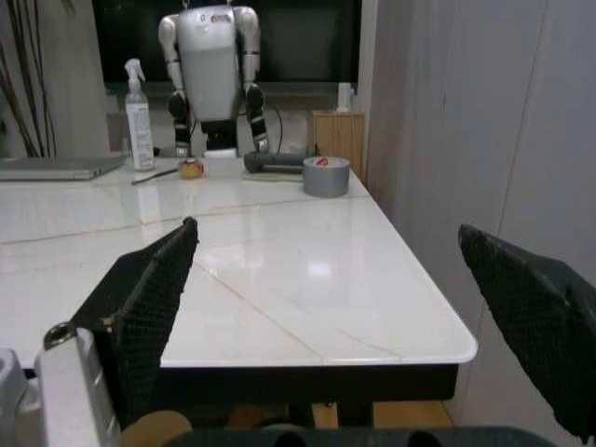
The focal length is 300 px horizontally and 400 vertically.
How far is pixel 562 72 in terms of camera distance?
74.3cm

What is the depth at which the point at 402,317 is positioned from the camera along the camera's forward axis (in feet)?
1.016

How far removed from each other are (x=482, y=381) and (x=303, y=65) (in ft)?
6.314

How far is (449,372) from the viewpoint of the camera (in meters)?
0.271

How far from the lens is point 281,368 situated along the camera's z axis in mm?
260

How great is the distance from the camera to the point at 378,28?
210.4 centimetres

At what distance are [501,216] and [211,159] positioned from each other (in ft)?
3.019

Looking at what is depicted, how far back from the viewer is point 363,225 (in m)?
0.509

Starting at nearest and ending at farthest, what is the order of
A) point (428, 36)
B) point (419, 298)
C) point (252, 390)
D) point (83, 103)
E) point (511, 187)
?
point (252, 390) → point (419, 298) → point (511, 187) → point (428, 36) → point (83, 103)

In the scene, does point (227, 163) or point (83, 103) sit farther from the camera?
point (83, 103)

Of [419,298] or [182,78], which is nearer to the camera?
[419,298]

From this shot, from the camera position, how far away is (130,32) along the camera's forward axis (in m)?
2.247

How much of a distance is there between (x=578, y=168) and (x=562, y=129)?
0.281ft

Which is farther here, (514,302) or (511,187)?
(511,187)

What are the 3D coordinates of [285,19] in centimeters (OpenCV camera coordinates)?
(-7.3, -113.5, 220.7)

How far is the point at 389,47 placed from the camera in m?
1.851

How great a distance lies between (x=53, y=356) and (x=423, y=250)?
4.875 ft

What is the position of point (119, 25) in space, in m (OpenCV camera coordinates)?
(-1.316, -1.120, 2.235)

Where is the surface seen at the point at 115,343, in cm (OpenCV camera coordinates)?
(-4.3, 2.1, 7.1)

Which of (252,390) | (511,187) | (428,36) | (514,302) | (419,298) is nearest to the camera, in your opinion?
(514,302)

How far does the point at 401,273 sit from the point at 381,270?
25mm

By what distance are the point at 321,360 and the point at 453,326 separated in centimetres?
13.9

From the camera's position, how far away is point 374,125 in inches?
84.87
